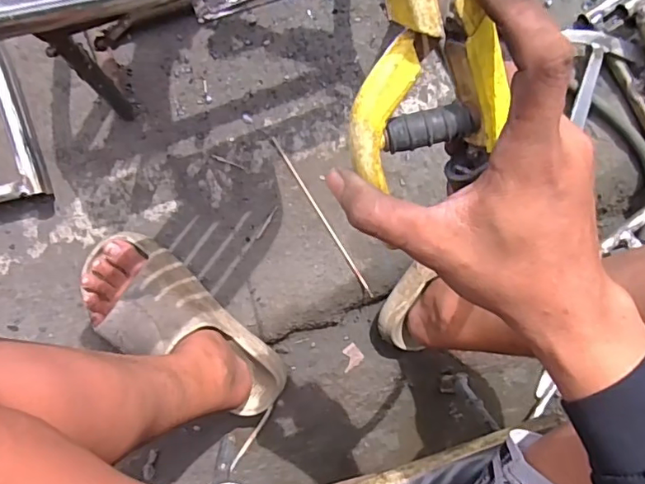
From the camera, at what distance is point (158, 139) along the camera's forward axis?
666 mm

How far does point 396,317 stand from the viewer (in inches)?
27.77

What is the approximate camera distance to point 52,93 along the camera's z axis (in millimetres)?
650

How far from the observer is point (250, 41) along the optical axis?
667 mm

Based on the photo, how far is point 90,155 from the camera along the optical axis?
65.8 cm

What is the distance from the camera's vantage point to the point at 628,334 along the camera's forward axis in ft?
0.826

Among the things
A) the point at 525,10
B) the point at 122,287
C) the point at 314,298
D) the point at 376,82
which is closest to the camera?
the point at 525,10

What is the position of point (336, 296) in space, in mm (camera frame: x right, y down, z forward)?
(19, 75, 714)

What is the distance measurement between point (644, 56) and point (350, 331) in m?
0.551

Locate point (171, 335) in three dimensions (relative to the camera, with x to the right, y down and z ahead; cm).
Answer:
(-17.2, 10.7, 59.5)

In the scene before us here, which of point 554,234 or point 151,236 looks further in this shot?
point 151,236

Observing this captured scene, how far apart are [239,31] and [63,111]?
0.241 m

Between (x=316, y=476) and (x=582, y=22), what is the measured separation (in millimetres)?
740

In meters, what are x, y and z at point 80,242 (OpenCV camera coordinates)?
(-0.307, 0.001, 0.666)

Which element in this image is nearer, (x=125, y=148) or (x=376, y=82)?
(x=376, y=82)

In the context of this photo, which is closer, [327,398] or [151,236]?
[151,236]

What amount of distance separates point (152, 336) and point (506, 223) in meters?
0.479

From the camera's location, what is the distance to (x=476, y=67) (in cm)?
23.8

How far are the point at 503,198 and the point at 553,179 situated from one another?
0.074ft

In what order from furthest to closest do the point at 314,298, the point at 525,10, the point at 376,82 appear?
the point at 314,298, the point at 376,82, the point at 525,10

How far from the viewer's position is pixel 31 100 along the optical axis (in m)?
0.648

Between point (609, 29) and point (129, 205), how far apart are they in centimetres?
68.0

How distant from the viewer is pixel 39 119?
0.650m
